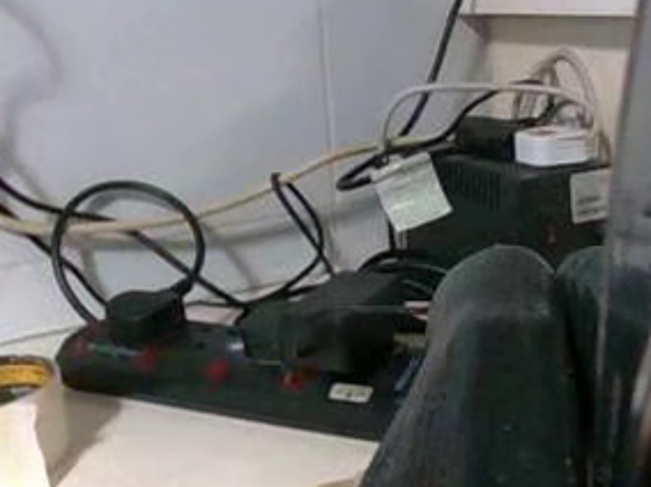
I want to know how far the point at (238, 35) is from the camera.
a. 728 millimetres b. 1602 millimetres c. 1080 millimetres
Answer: a. 728 millimetres
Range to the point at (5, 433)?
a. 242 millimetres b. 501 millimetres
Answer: b. 501 millimetres
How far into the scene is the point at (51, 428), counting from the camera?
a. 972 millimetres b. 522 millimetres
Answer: b. 522 millimetres
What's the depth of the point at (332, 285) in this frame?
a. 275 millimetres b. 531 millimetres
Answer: b. 531 millimetres
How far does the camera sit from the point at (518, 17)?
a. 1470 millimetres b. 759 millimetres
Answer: b. 759 millimetres
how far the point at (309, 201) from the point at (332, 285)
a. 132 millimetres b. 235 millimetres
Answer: b. 235 millimetres
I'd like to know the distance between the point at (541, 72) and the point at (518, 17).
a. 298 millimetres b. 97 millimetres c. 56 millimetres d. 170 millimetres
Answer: c. 56 millimetres
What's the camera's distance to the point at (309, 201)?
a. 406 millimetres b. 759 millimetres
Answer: b. 759 millimetres
